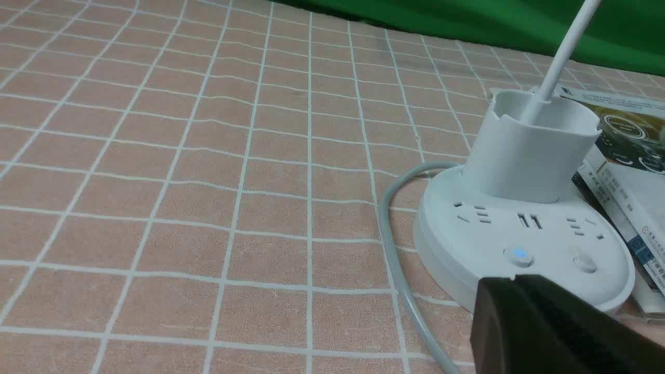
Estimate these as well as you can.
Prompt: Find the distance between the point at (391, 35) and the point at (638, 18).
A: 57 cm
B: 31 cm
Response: B

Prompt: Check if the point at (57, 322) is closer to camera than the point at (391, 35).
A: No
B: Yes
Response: B

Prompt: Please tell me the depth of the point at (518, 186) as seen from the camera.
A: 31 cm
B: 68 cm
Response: A

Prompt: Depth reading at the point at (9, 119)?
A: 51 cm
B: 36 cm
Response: B

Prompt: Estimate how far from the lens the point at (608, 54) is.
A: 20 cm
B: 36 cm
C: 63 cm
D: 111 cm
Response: C

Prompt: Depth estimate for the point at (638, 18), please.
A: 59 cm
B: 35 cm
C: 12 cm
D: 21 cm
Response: A

